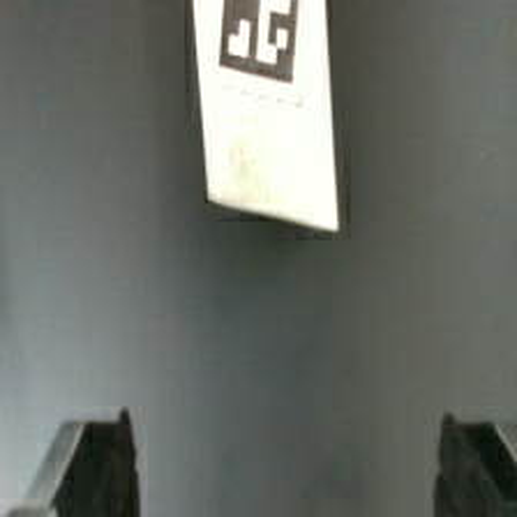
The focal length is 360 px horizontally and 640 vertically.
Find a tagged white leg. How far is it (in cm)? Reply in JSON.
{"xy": [273, 121], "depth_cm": 9.6}
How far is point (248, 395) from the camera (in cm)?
13.4
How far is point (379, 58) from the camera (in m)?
0.13
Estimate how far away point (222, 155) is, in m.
0.10
